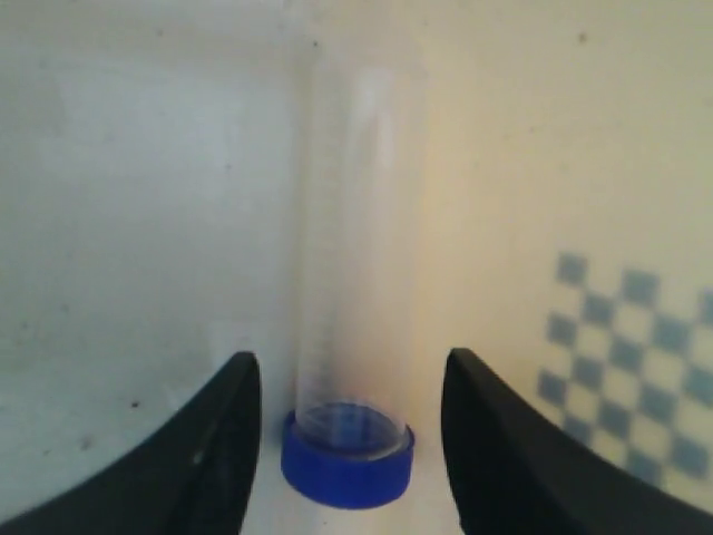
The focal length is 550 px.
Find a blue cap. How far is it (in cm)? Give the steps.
Position in the image: (338, 479)
Endpoints: (282, 455), (410, 473)
Size in the image = sqrt((410 - 282)**2 + (473 - 455)**2) = 129 px
True size ~ 3.3 cm
Distance from the camera = focal length * true size / size in the image = 550 * 3.3 / 129 = 14.1 cm
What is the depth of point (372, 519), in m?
0.17
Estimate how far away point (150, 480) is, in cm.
7.1
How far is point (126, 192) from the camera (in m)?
0.12
